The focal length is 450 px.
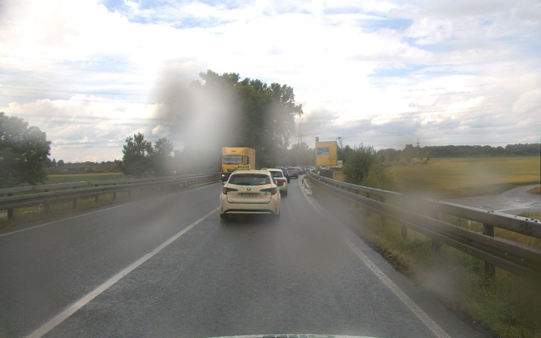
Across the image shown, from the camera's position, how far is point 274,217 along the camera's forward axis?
41.9 feet

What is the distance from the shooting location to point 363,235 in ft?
33.8

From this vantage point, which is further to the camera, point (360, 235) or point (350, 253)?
point (360, 235)

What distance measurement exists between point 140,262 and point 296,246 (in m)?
2.93

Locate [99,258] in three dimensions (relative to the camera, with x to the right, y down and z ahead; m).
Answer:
(-3.00, 1.51, 7.76)

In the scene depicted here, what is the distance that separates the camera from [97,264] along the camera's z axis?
7.28 m

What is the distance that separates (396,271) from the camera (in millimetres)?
6756

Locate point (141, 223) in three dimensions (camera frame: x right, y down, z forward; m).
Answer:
(-3.64, 1.48, 12.43)

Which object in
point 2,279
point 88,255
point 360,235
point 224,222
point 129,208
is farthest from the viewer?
point 129,208

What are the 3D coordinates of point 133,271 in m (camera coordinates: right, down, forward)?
(-2.12, 1.51, 6.86)

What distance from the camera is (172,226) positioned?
1175cm

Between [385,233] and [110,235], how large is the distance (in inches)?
242

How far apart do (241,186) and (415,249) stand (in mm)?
5563

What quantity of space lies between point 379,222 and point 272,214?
9.35 ft

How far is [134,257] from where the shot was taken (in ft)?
25.6

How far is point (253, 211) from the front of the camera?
12.4 m

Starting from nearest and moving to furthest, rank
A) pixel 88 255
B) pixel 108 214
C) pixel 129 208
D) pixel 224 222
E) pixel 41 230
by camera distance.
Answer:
pixel 88 255, pixel 41 230, pixel 224 222, pixel 108 214, pixel 129 208

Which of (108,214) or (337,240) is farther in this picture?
(108,214)

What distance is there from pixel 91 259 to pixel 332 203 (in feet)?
38.7

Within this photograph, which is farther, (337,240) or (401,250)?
(337,240)

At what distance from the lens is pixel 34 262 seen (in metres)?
7.37

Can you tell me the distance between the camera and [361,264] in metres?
7.46

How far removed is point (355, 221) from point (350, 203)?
4.60 metres
